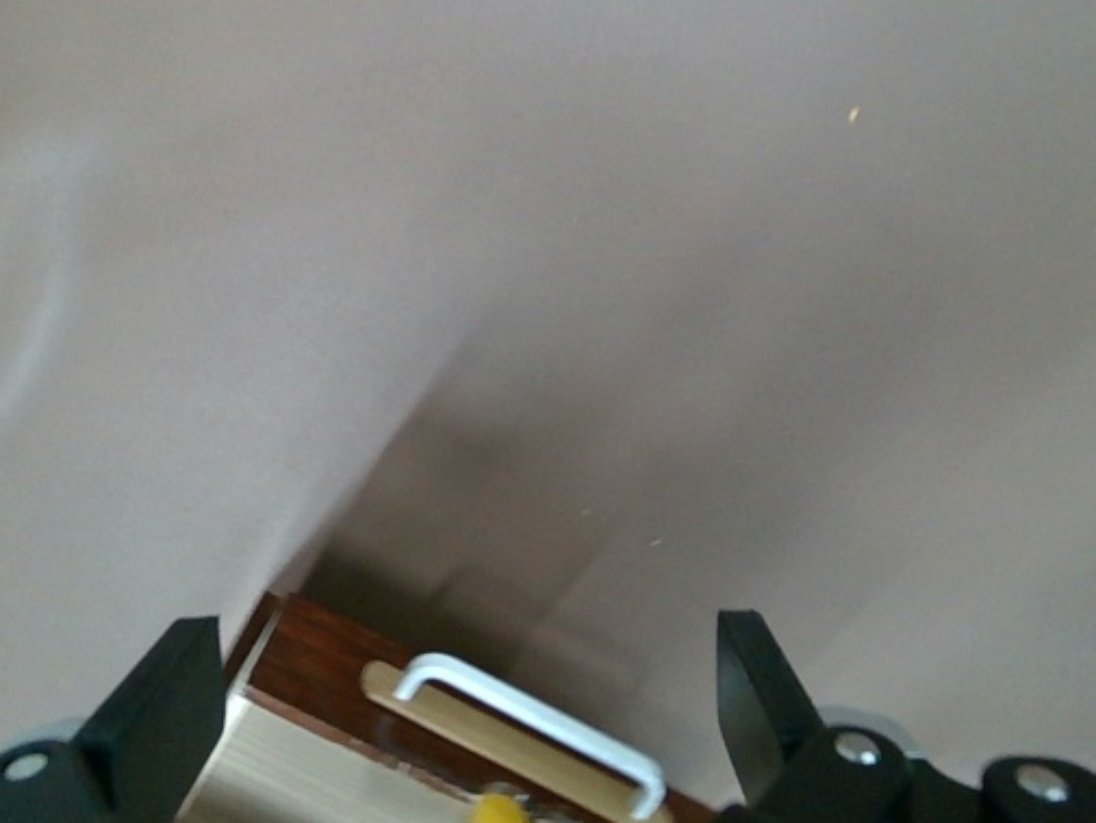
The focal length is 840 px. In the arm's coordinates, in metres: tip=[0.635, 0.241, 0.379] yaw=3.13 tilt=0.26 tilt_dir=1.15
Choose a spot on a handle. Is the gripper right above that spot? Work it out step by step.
Handle: at (524, 713)
Where the gripper would land: (567, 202)
Offset right in the picture ≈ -0.015 m
Offset up in the picture ≈ -0.259 m
Picture right, in the arm's axes = (cos(yaw), sin(yaw)) = (cos(3.13), sin(3.13)) = (-1.000, 0.012)
Picture up, in the arm's axes = (-sin(yaw), cos(yaw)) = (-0.012, -1.000)
Move = offset right · picture right + offset up · picture up = -0.015 · (-1.000, 0.012) + (-0.259) · (-0.012, -1.000) = (0.018, 0.259) m
New position = tip + move = (0.635, 0.241) + (0.018, 0.259) = (0.653, 0.500) m
Distance to move = √(0.018² + 0.259²) = 0.260 m
Lined up (within 0.02 m)? 0.260 ≥ 0.02, so no
